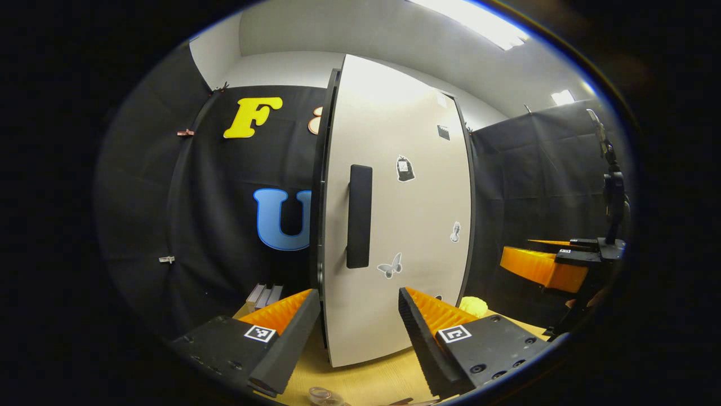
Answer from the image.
Of the spot at <488, 240> and the spot at <348, 221>, which sits deeper in the scene?
A) the spot at <348, 221> B) the spot at <488, 240>
=> B
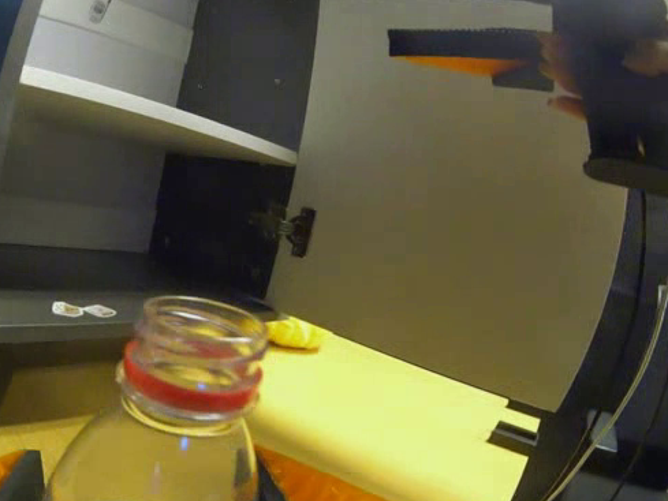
Of the spot at <212, 414> and the spot at <104, 306>, which sits deeper in the scene?
A) the spot at <104, 306> B) the spot at <212, 414>
=> A
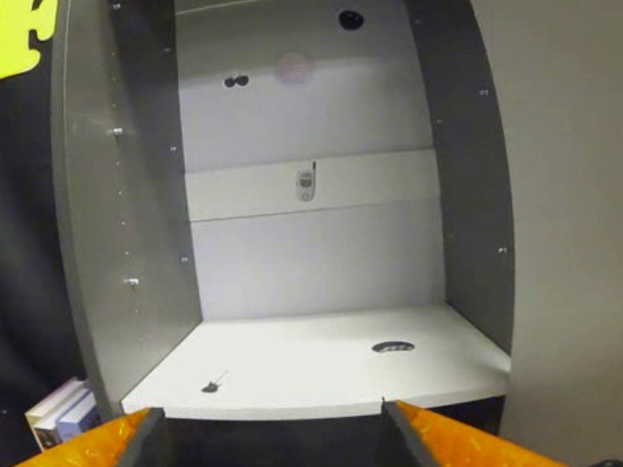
Of the spot at <46, 214> and the spot at <273, 173>, which sits deeper in the scene?
A) the spot at <273, 173> B) the spot at <46, 214>
=> B
